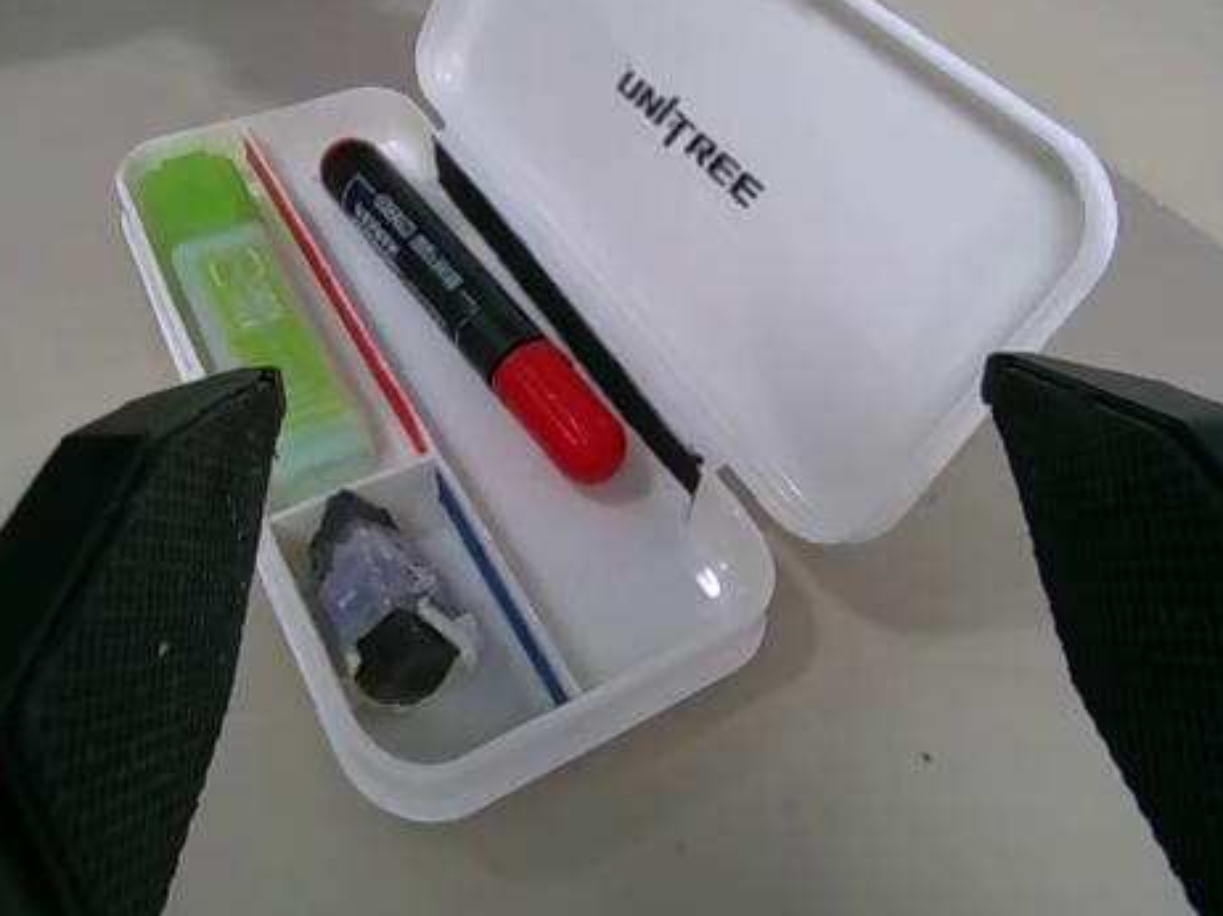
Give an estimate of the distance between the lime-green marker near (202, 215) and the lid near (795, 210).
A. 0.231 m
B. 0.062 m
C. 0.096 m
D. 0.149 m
D. 0.149 m
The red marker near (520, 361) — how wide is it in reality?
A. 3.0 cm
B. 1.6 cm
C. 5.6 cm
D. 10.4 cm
B. 1.6 cm
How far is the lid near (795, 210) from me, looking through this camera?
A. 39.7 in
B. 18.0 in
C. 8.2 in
C. 8.2 in
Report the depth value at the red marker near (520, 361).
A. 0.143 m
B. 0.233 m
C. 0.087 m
B. 0.233 m
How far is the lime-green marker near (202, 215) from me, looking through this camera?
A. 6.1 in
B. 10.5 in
B. 10.5 in
